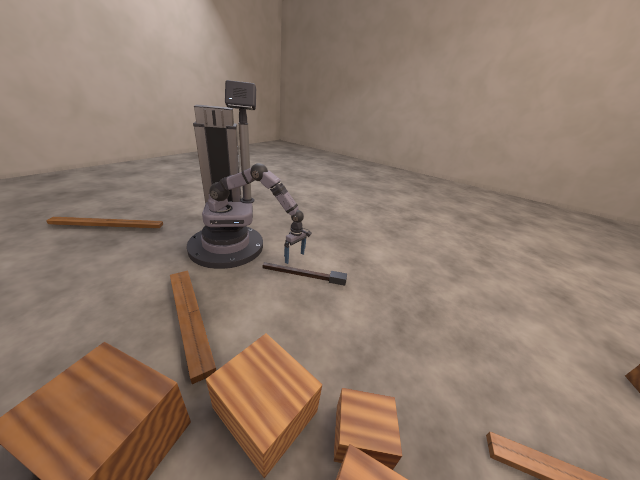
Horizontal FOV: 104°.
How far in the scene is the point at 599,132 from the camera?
9.132 feet

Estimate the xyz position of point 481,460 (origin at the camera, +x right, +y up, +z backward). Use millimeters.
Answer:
(532, -726, -818)

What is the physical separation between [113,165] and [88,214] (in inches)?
51.22

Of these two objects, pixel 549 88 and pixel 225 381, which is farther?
pixel 549 88

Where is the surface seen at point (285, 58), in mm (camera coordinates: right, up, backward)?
(-606, 3188, -4362)

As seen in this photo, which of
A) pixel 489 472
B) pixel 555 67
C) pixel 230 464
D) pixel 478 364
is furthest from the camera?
pixel 555 67

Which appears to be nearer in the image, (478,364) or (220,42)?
(478,364)

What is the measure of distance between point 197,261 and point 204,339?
1.938ft

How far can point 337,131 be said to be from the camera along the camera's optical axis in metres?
4.389

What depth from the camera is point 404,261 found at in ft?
5.804

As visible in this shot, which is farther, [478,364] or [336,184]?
[336,184]

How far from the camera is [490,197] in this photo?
10.660ft

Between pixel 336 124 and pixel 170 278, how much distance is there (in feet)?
12.817

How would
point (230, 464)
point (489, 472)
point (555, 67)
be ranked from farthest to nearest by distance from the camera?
point (555, 67)
point (489, 472)
point (230, 464)

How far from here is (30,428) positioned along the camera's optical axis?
0.582 meters

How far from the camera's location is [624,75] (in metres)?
2.542

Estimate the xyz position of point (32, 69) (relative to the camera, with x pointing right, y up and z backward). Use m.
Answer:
(-2.501, 1.484, -2.161)

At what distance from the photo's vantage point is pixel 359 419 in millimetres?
768

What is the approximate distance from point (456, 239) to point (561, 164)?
2.208m

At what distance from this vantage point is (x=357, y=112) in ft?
13.388

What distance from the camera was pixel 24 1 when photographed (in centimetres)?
200.9

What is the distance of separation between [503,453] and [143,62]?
422.7 centimetres

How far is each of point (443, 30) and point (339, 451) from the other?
432.1 cm
